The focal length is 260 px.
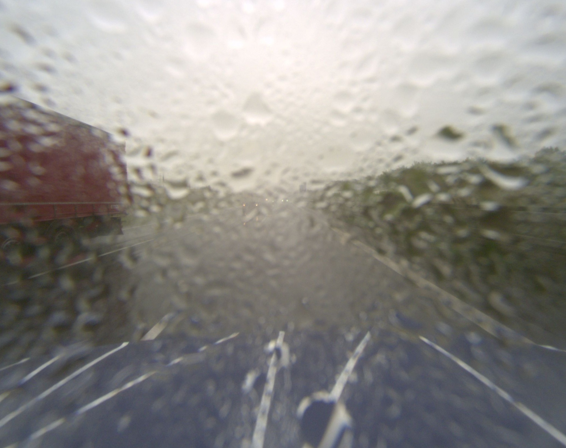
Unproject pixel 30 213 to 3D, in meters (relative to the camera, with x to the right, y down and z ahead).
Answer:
(-6.04, -0.28, 6.27)

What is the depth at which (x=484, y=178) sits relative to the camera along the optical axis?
174 feet

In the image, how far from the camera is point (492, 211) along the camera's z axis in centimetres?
972

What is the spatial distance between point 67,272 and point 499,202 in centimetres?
4280

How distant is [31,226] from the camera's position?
631 cm

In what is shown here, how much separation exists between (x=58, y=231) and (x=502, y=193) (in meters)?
46.5

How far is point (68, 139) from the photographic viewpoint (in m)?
7.29

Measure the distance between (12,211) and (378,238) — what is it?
10.8 meters

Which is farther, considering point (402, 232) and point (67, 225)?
point (402, 232)

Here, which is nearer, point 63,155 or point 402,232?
point 63,155

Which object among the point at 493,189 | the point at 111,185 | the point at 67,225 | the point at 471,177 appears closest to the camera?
the point at 67,225

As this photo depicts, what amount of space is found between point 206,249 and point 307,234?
4.46 meters

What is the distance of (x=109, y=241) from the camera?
31.4 feet

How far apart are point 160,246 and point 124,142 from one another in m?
4.19

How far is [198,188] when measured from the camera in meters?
66.7

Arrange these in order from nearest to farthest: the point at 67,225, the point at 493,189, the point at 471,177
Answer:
the point at 67,225 < the point at 493,189 < the point at 471,177

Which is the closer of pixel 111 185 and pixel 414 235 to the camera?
pixel 414 235

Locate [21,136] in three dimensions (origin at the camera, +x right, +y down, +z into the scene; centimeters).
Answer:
(-611, -206, 595)

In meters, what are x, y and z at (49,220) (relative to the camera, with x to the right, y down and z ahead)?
(-6.00, -0.12, 6.76)

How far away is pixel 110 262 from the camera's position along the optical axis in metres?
7.14

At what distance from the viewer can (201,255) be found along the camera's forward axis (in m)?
7.92

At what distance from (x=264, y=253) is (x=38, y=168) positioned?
6.12 meters

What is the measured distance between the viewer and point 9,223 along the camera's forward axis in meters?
5.80
